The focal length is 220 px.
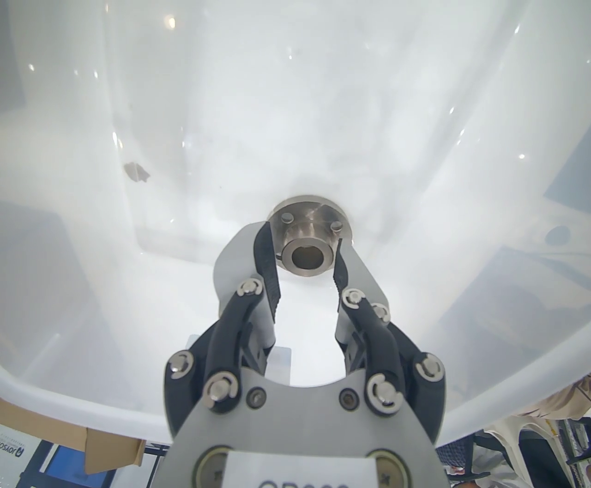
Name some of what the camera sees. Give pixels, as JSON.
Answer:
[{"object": "clear bin", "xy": [137, 114]}]

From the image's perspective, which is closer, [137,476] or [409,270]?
[409,270]

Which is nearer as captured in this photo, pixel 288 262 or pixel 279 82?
pixel 279 82

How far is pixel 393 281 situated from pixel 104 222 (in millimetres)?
204

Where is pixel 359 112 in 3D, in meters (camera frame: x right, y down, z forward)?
(0.032, -0.063, 0.103)

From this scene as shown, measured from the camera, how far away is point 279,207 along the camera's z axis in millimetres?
130

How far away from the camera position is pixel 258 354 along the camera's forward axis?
0.087m

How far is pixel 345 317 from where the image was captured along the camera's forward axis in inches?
3.44

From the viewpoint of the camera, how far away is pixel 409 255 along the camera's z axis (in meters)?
0.154

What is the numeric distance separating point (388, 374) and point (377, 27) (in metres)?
0.129

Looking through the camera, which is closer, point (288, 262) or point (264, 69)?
point (264, 69)

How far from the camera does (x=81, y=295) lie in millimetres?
169

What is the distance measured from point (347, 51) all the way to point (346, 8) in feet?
0.048

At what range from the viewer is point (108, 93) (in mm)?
96

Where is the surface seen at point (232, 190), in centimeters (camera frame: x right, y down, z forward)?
(-3.4, -3.1, 12.6)

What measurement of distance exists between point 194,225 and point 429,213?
0.146 meters

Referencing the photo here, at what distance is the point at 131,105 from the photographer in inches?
3.92

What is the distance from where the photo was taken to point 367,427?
0.052m
